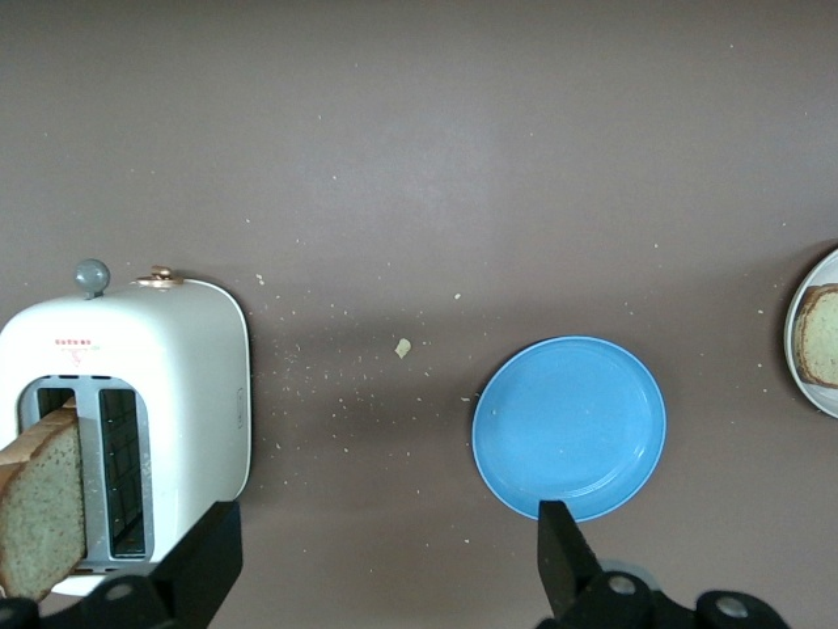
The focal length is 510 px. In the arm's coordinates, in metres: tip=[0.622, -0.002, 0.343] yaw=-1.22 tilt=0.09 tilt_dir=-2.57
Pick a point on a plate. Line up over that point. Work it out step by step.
Plate: at (568, 426)
Where the gripper would land: (406, 320)
Offset right in the image ≈ 0.167 m
Offset up in the image ≈ -0.114 m
Image right, in the arm's axes = (cos(yaw), sin(yaw)) = (cos(-1.22), sin(-1.22)) = (0.344, -0.939)
Image up, in the arm's axes = (-sin(yaw), cos(yaw)) = (0.939, 0.344)
Move = offset right * image right + offset up * image up = 0.167 * (0.344, -0.939) + (-0.114) * (0.939, 0.344) = (-0.050, -0.196) m
Goal = tip + move = (0.622, -0.002) + (-0.050, -0.196) = (0.572, -0.198) m
Length of the move = sqrt((-0.050)^2 + (-0.196)^2) = 0.202 m
Lined up already (within 0.02 m)? 0.202 >= 0.02, so no
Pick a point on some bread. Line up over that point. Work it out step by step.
Bread: at (42, 505)
Where the gripper would land: (406, 320)
Offset right in the image ≈ -0.233 m
Offset up in the image ≈ -0.080 m
Image right, in the arm's axes = (cos(yaw), sin(yaw)) = (cos(-1.22), sin(-1.22)) = (0.344, -0.939)
Image up, in the arm's axes = (-sin(yaw), cos(yaw)) = (0.939, 0.344)
Move = offset right * image right + offset up * image up = -0.233 * (0.344, -0.939) + (-0.080) * (0.939, 0.344) = (-0.155, 0.191) m
Goal = tip + move = (0.622, -0.002) + (-0.155, 0.191) = (0.467, 0.189) m
Length of the move = sqrt((-0.155)^2 + 0.191^2) = 0.246 m
Lined up already (within 0.02 m)? 0.246 >= 0.02, so no
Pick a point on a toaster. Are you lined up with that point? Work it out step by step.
Toaster: at (149, 353)
Where the gripper would land: (406, 320)
Offset right in the image ≈ -0.173 m
Offset up in the image ≈ 0.010 m (measured parallel to the ground, though from here the point appears below the landing spot)
Image right, in the arm's axes = (cos(yaw), sin(yaw)) = (cos(-1.22), sin(-1.22)) = (0.344, -0.939)
Image up, in the arm's axes = (-sin(yaw), cos(yaw)) = (0.939, 0.344)
Move = offset right * image right + offset up * image up = -0.173 * (0.344, -0.939) + 0.010 * (0.939, 0.344) = (-0.050, 0.166) m
Goal = tip + move = (0.622, -0.002) + (-0.050, 0.166) = (0.572, 0.164) m
Length of the move = sqrt((-0.050)^2 + 0.166^2) = 0.173 m
Lined up (within 0.02 m)? 0.173 >= 0.02, so no
